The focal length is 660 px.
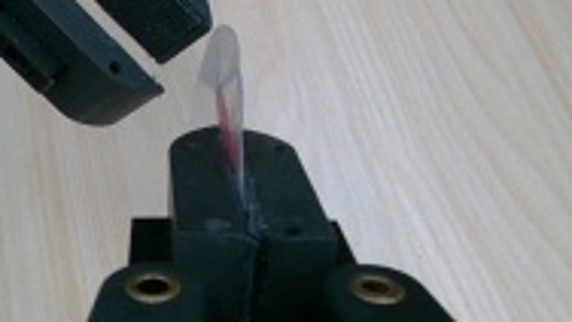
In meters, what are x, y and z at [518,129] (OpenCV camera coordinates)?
(0.116, -0.017, 0.363)

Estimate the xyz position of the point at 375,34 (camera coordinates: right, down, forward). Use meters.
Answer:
(0.047, -0.068, 0.369)

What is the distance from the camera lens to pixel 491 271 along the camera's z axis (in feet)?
1.06

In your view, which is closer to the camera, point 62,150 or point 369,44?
point 62,150

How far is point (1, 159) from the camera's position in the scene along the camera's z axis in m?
0.28

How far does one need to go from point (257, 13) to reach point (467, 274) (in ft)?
0.55

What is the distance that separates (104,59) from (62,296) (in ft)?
0.55

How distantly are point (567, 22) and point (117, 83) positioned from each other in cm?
33.9

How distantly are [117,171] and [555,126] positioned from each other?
227 mm

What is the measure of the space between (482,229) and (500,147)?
0.158 ft

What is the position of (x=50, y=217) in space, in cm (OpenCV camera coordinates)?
(-10.4, 2.5, 28.0)

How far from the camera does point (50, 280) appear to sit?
0.27m

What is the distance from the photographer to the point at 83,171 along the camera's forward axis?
0.961 ft

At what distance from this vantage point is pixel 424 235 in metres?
0.32

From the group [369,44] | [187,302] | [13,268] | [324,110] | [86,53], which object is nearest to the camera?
[187,302]

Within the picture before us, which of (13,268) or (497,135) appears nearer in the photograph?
(13,268)

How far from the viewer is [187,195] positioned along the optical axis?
0.09m

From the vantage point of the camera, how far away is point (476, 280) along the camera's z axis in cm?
31.9

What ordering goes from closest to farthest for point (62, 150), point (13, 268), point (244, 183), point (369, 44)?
point (244, 183), point (13, 268), point (62, 150), point (369, 44)

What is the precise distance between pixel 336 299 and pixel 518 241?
0.924ft

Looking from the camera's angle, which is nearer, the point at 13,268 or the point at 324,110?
the point at 13,268

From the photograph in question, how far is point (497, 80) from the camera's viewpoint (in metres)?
0.37

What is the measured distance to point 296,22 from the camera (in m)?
0.36
